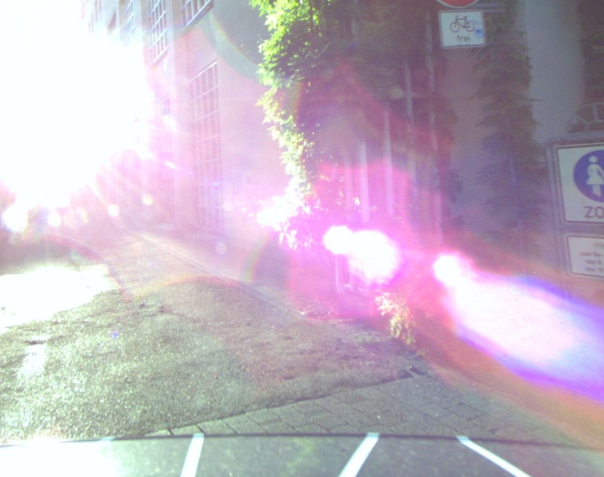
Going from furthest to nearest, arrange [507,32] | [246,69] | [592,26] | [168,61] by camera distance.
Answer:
[168,61]
[246,69]
[592,26]
[507,32]

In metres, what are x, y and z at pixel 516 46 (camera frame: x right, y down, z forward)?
(1.76, -1.65, 4.64)

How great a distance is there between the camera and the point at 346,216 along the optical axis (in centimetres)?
542

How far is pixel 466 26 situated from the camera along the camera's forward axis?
4348 millimetres

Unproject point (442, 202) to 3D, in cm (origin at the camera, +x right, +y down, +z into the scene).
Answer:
(132, -38, 547)

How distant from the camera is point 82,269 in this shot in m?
10.3

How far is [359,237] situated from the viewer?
206 inches

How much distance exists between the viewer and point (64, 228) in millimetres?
20473

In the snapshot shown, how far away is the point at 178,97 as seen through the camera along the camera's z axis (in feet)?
47.0

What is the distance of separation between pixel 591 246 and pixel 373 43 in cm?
235

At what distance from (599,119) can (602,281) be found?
1656mm

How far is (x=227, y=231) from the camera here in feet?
37.2

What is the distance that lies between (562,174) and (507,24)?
1373mm

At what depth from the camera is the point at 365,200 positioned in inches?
202

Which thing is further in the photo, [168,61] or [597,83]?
[168,61]

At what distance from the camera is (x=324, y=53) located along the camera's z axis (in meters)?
5.04

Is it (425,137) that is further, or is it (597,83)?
(425,137)

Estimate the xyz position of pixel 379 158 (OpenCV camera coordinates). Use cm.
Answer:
(77, -86, 565)

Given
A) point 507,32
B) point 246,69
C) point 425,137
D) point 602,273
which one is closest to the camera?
point 602,273

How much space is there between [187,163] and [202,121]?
175 centimetres

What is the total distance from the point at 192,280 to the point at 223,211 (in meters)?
3.21

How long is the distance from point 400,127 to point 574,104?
158 centimetres

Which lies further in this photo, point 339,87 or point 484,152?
point 484,152
